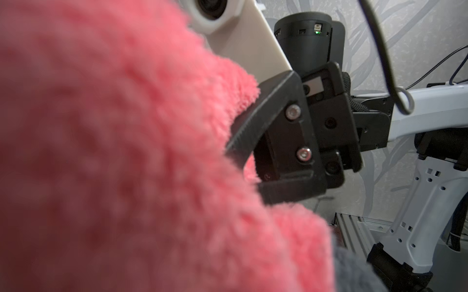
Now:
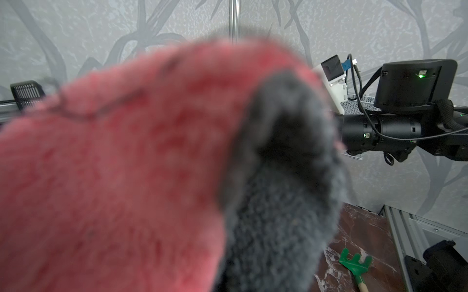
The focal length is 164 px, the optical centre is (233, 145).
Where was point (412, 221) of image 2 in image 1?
[360, 224]
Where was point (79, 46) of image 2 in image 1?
out of view
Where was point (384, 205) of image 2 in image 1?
[335, 213]
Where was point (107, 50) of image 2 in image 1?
out of view
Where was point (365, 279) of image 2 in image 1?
out of view
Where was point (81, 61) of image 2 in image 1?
out of view
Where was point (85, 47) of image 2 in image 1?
out of view
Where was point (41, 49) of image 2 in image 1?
out of view
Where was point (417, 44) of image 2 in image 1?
hidden
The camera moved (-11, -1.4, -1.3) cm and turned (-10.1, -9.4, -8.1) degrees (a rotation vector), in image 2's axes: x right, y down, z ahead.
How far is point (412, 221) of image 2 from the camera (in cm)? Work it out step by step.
In image 1: (360, 224)
Lens distortion: small, but non-square pixels can throw off triangulation
Estimated depth ≈ 60.5 cm
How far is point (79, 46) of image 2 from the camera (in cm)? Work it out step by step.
In image 1: out of view, so can't triangulate
Estimated depth ≈ 33.7 cm
